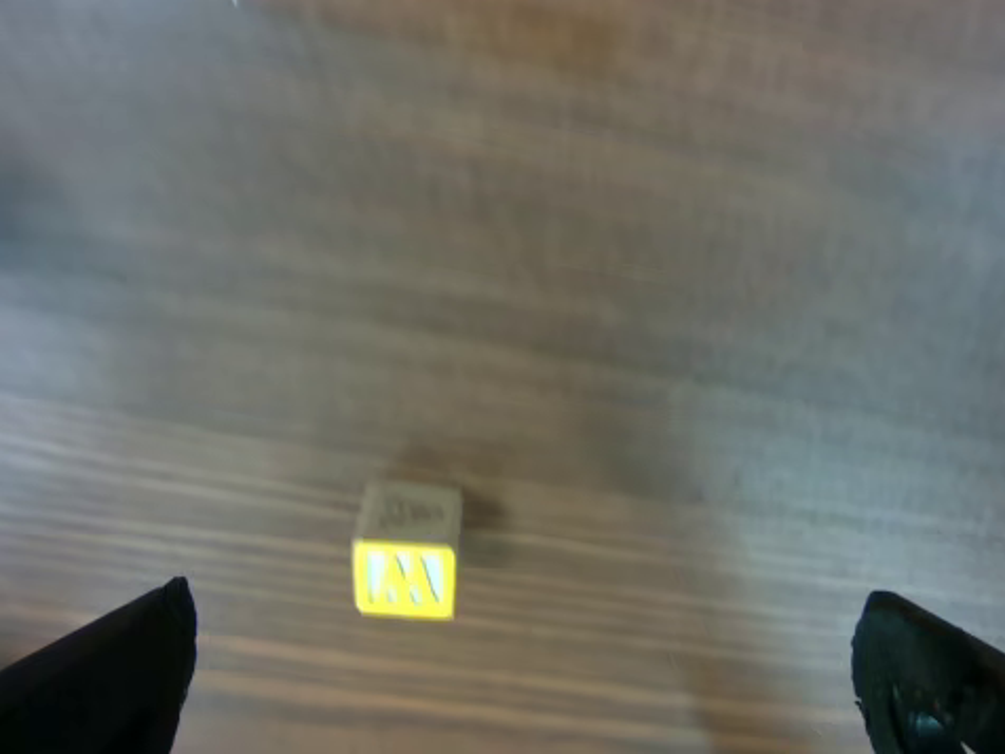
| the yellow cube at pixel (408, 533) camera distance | 8.0 inches |
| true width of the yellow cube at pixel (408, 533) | 1.1 inches |
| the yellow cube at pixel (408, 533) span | 1.6 inches |
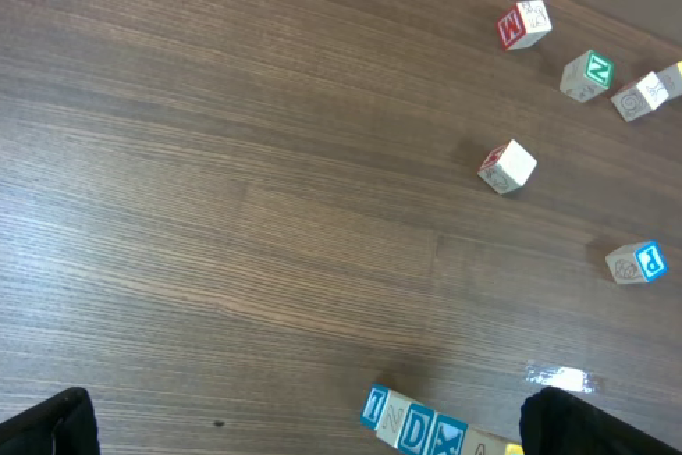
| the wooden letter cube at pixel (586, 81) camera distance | 16.4 inches |
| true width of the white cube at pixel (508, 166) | 1.5 inches |
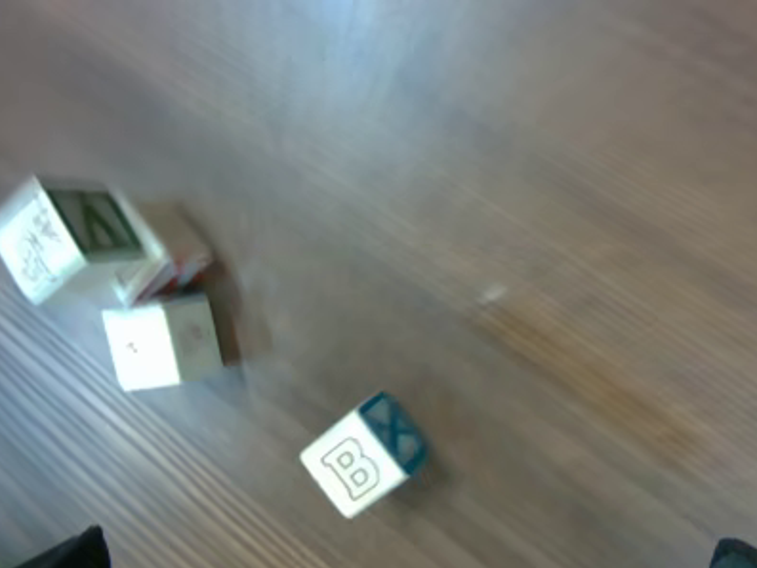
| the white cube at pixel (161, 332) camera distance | 9.2 inches |
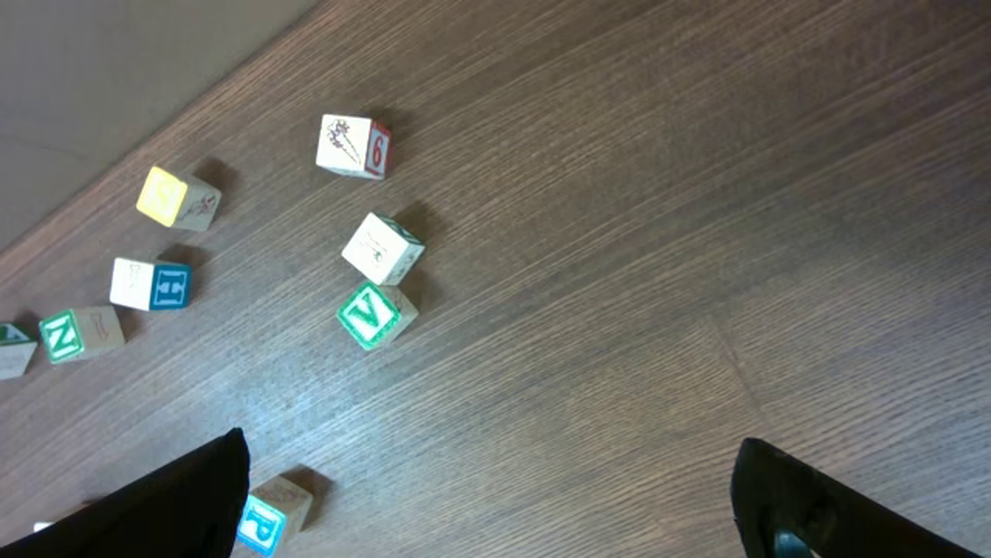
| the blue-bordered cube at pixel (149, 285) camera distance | 12.2 inches |
